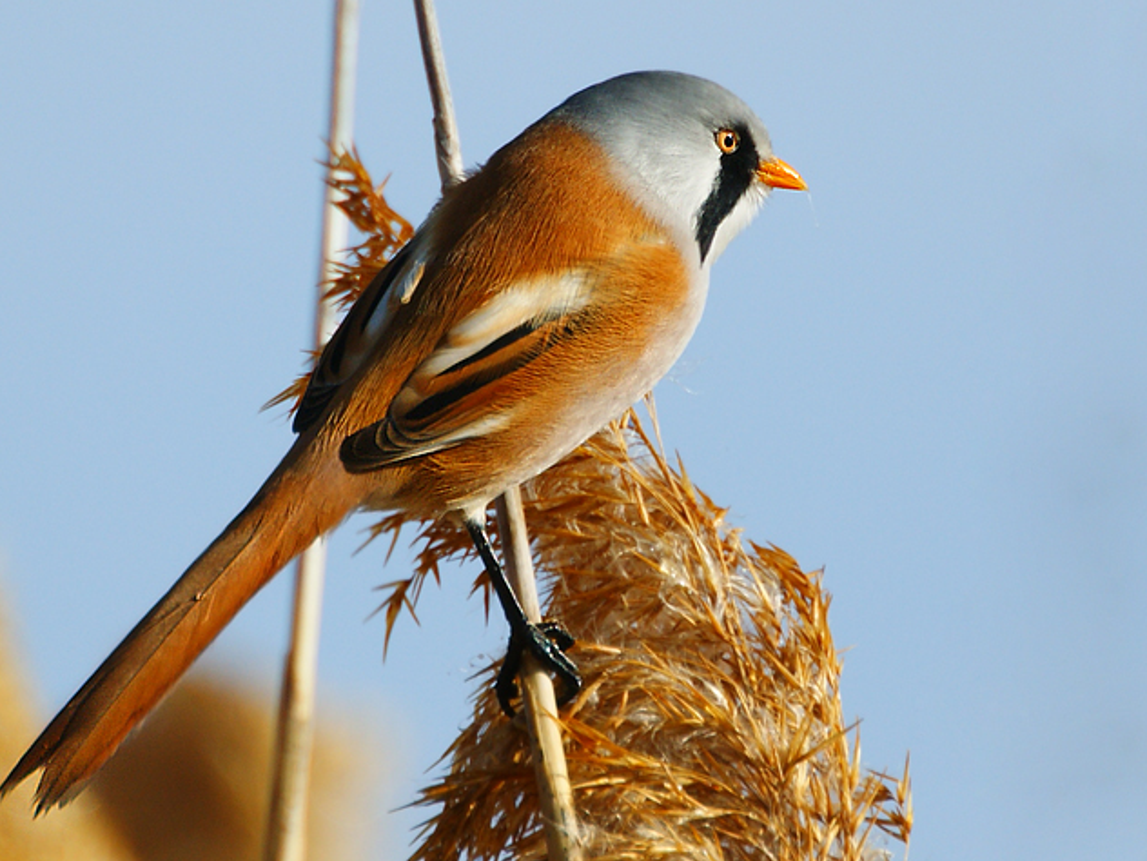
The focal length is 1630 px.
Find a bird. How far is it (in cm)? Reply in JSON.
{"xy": [469, 371], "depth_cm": 24.5}
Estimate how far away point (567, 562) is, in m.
0.245
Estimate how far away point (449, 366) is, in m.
0.243
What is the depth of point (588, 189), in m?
0.257
